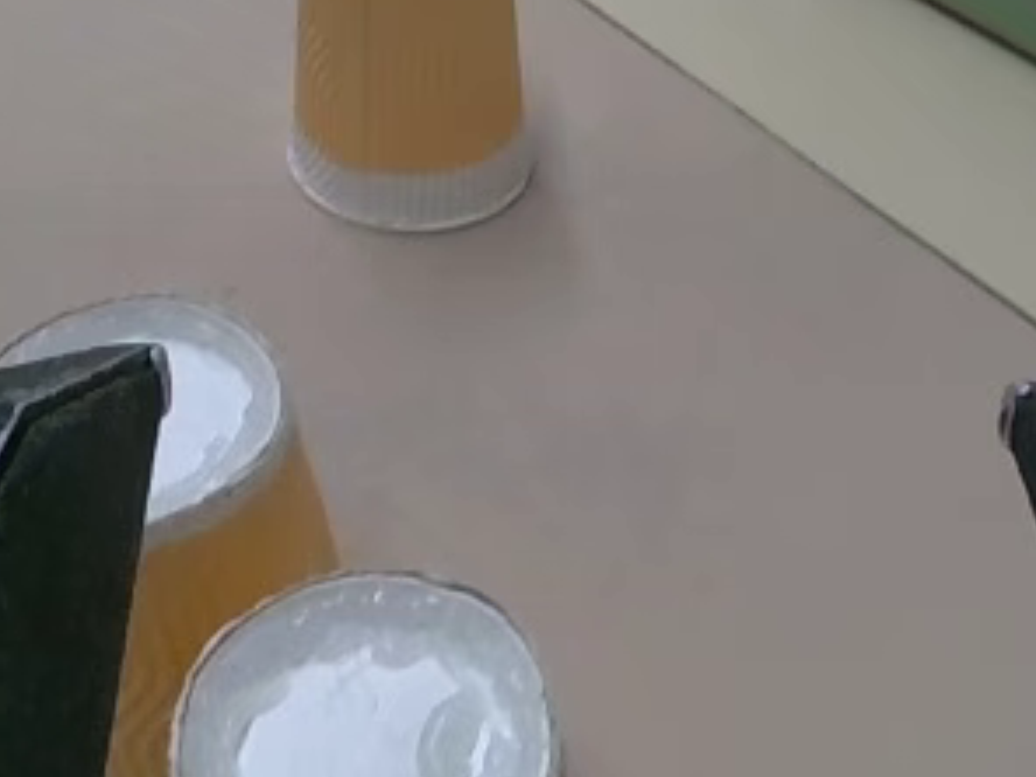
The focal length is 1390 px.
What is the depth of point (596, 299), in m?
0.374
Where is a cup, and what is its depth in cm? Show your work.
Position in the image: (414, 138)
Edges: (299, 40), (516, 40)
Size in pixels = 516 − 299 = 217 px
Real size ≈ 5.7 cm
Depth = focal length × real size / size in pixels = 1390 × 5.7 / 217 = 36.5 cm
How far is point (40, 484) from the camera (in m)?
0.075
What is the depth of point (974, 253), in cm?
39.0
